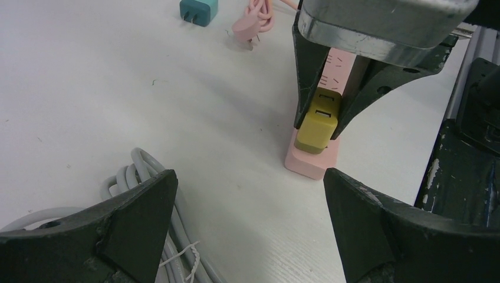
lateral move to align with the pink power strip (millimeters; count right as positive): 52
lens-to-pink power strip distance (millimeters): 235
